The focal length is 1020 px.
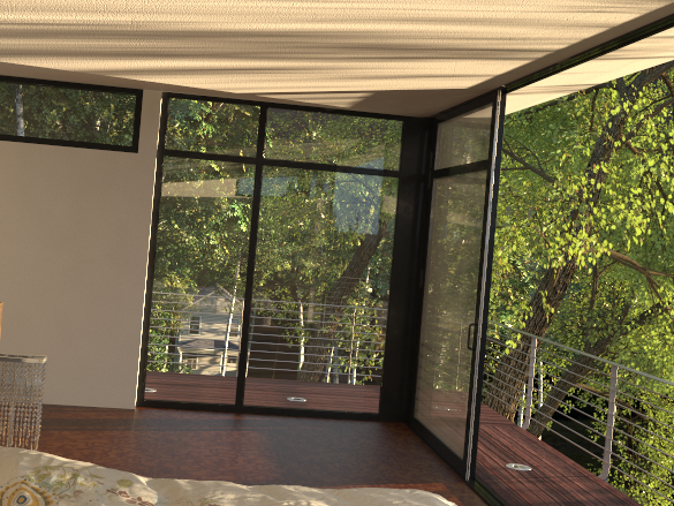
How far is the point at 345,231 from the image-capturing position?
27.0ft

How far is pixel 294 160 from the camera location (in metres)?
8.14

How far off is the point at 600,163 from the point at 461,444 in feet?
16.7

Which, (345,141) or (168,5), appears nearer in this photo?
(168,5)

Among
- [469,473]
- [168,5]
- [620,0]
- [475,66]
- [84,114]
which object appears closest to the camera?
[168,5]

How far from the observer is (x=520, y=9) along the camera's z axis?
372cm

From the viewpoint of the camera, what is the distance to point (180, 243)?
804 centimetres

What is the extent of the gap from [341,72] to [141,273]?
11.0 ft

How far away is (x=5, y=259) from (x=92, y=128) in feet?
3.96

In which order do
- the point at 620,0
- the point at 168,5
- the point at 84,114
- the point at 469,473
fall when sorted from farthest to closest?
the point at 84,114 > the point at 469,473 > the point at 620,0 > the point at 168,5

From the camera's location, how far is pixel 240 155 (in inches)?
318

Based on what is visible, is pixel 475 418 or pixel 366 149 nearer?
pixel 475 418

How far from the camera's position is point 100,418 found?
7.45m

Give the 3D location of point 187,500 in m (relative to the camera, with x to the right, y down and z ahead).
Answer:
(-0.48, 0.79, 3.28)

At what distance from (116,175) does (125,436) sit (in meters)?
2.06

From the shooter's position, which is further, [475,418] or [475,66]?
[475,418]

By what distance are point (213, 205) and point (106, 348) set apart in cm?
138

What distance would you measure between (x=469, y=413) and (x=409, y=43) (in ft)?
9.60

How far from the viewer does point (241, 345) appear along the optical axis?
8134 millimetres

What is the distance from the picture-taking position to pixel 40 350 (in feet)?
25.6

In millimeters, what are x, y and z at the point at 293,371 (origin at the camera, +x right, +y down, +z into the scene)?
(-353, 950, 8196)

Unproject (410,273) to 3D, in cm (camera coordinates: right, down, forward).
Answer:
(60, 17, 830)

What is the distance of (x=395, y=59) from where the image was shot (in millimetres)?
4792
